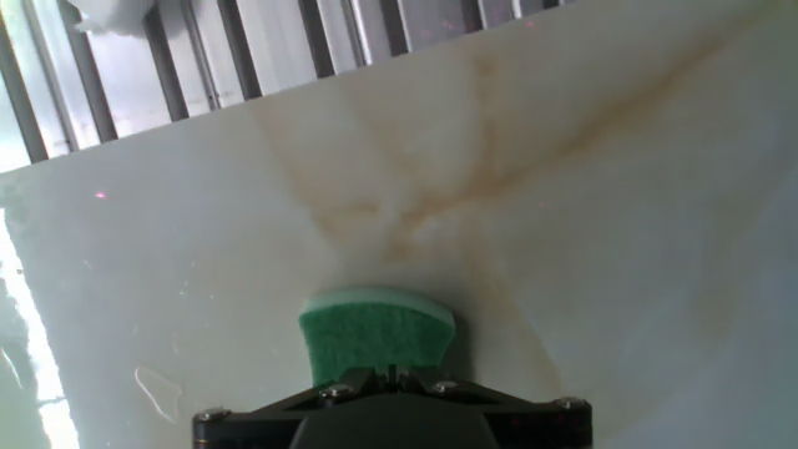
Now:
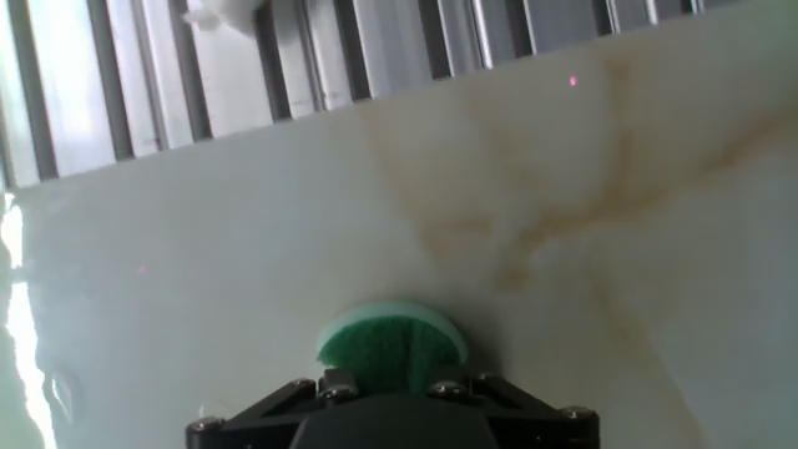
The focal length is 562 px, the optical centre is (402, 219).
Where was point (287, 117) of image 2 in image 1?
[185, 117]
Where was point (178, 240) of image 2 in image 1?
[99, 232]
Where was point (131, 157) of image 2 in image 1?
[45, 159]
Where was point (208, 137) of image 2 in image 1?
[114, 138]
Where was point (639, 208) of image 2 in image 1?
[503, 188]
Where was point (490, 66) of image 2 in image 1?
[370, 63]
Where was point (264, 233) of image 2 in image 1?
[176, 223]
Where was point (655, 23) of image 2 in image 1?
[519, 17]
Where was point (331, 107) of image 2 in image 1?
[224, 106]
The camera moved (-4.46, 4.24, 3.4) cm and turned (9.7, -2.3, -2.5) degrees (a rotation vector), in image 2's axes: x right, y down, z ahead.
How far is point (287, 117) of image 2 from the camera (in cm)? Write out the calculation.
Match in image 1: (185, 117)
Lens distortion: small
Without the rotation = (185, 117) rotated by (-9.7, 2.3, 2.5) degrees = (216, 205)
Parallax in y = 205 − 117 = 88 px
Pixels from centre = 205 − 219 = -14 px
Depth = (focal length × move down − pixels from centre × move ahead) / parallax = (562 × 4.24 − (-14) × 3.4) / 88 = (2382.88 − (-47.6)) / 88 = 2430.48 / 88 = 27.6 cm
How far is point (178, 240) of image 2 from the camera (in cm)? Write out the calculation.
Match in image 1: (99, 232)
Lens distortion: small
Without the rotation = (99, 232) rotated by (-9.7, 2.3, 2.5) degrees = (121, 314)
Parallax in y = 314 − 240 = 74 px
Pixels from centre = 314 − 219 = 95 px
Depth = (focal length × move down − pixels from centre × move ahead) / parallax = (562 × 4.24 − 95 × 3.4) / 74 = (2382.88 − 323) / 74 = 2059.88 / 74 = 27.8 cm
